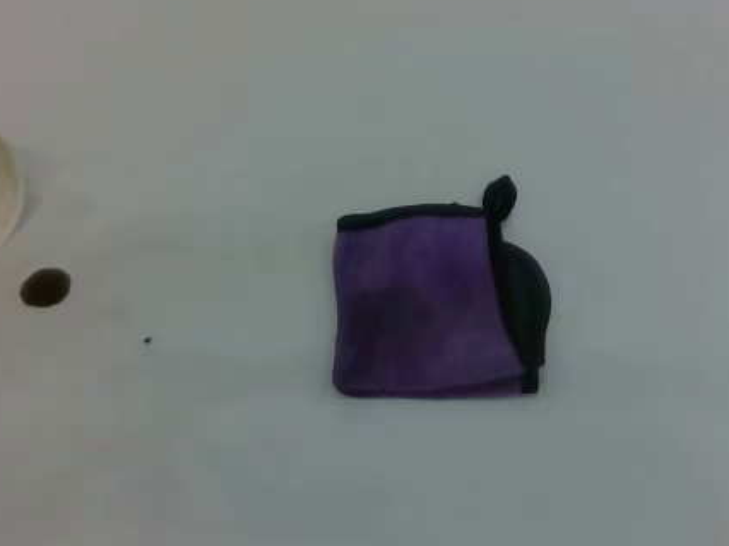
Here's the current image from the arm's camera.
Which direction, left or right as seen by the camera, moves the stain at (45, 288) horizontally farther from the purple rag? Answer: left
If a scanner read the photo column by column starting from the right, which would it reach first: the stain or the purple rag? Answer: the purple rag
